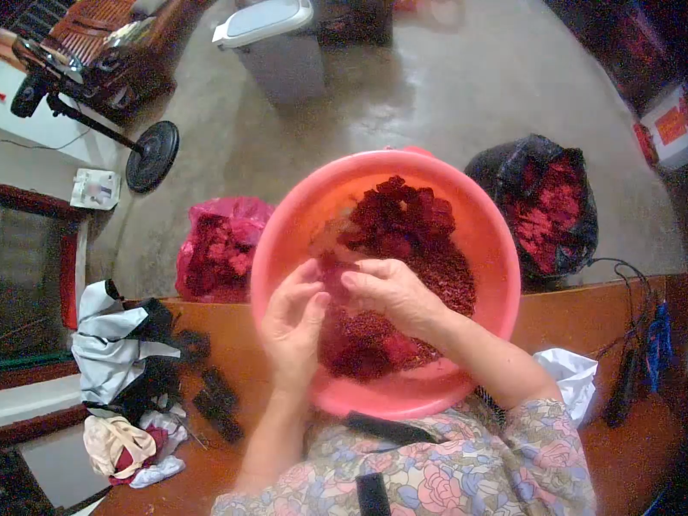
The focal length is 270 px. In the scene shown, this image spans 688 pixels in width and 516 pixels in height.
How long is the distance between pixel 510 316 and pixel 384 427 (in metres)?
0.226

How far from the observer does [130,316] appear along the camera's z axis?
44.3 cm

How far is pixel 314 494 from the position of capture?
0.577 feet

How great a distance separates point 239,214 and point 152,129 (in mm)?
920

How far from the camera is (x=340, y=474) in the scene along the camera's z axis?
0.201 m

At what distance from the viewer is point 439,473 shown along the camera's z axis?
175 millimetres

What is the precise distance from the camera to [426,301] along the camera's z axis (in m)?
0.260

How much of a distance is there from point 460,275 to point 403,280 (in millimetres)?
162

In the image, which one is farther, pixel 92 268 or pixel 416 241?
pixel 92 268

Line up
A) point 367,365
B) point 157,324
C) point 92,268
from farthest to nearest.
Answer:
point 92,268 > point 157,324 > point 367,365

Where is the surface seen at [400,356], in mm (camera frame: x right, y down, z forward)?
(91, 153, 388)

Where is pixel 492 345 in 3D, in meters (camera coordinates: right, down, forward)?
(0.171, 0.098, 0.256)

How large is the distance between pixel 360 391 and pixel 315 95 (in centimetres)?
105.6

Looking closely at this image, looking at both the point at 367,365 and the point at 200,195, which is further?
the point at 200,195

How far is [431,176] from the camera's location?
34.0cm

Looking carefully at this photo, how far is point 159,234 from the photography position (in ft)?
3.175

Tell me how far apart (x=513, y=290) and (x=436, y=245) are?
0.140 m

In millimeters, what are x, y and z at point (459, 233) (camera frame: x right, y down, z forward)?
(178, -38, 378)

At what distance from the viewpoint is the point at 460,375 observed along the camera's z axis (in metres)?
0.338

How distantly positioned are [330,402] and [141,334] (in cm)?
49.3

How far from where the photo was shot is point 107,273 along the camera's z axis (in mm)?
959

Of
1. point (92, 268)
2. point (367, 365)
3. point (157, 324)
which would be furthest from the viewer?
point (92, 268)

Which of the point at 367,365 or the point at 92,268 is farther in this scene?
the point at 92,268
